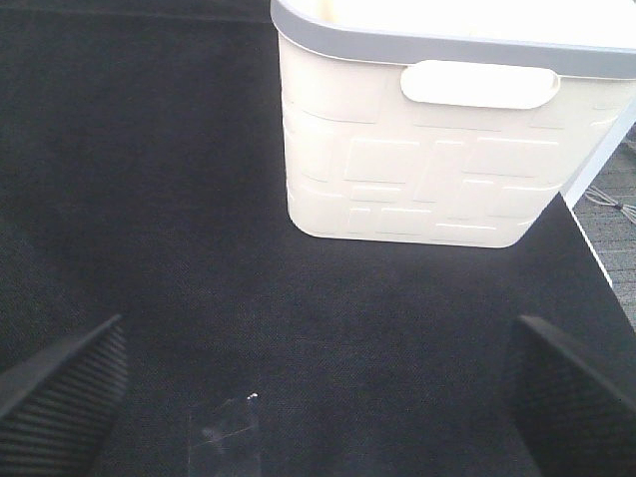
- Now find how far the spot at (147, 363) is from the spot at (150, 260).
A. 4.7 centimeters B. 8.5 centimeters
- B. 8.5 centimeters
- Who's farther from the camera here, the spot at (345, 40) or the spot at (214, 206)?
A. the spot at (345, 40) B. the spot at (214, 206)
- B. the spot at (214, 206)
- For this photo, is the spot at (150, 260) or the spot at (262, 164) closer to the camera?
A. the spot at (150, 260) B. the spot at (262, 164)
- A. the spot at (150, 260)
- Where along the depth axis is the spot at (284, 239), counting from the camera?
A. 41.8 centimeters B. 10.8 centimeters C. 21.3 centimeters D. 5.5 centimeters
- A. 41.8 centimeters
